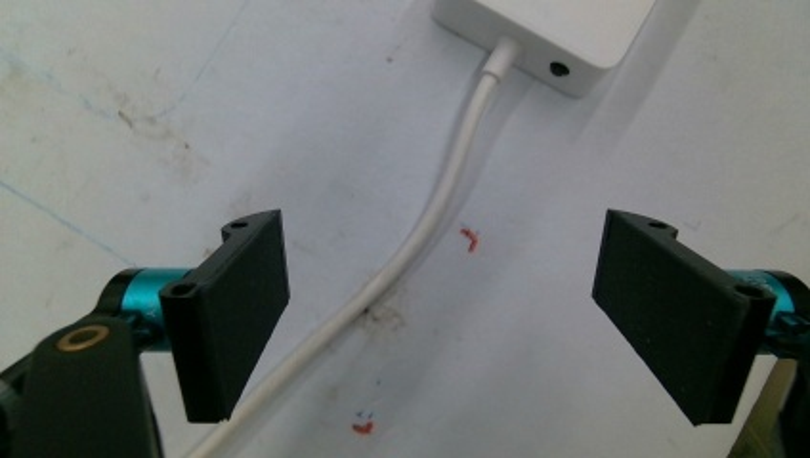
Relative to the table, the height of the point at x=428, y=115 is 0.0 cm.
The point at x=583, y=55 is 2.9 cm above the table.
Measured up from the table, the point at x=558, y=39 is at 2.9 cm.
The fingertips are 7.7 cm off the table.
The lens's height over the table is 19.1 cm.
